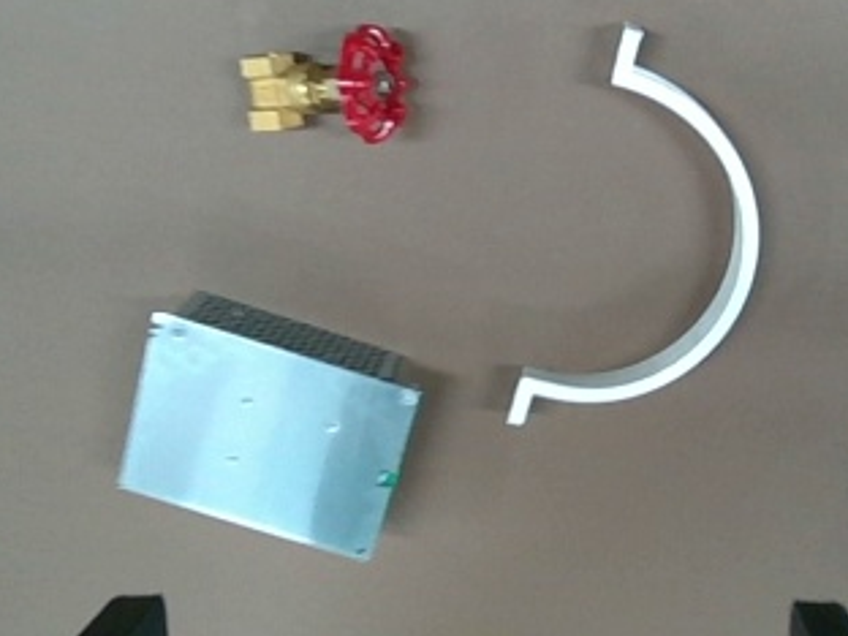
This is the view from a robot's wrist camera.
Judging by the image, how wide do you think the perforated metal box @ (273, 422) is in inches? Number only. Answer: 5.2
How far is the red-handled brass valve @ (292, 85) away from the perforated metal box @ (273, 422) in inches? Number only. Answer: 6.3
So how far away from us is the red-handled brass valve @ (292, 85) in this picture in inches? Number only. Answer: 18.6
